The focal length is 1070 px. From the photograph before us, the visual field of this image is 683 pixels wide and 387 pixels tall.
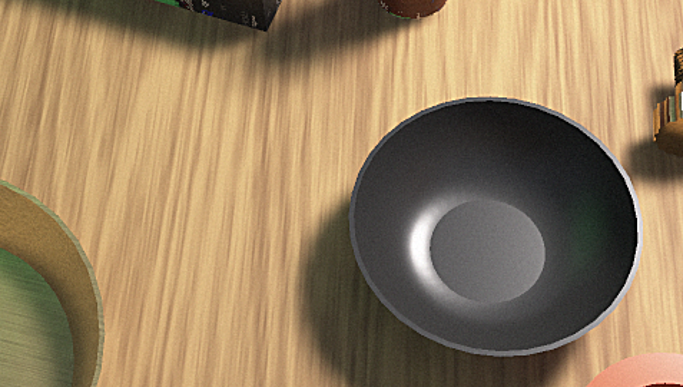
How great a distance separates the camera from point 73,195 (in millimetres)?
685

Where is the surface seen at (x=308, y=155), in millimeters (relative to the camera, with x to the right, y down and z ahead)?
(-21, -25, 696)

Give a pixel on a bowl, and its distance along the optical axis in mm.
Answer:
[496,225], 664 mm

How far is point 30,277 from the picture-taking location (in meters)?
0.653

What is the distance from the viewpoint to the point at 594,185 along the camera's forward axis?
2.132 feet

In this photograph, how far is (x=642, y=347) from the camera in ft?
2.062

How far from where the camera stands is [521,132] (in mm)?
667

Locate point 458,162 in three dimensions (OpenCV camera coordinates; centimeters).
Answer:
(7.4, -1.9, 67.5)

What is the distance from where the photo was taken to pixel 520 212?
668 millimetres

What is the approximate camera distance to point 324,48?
738 mm

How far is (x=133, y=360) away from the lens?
63.0cm
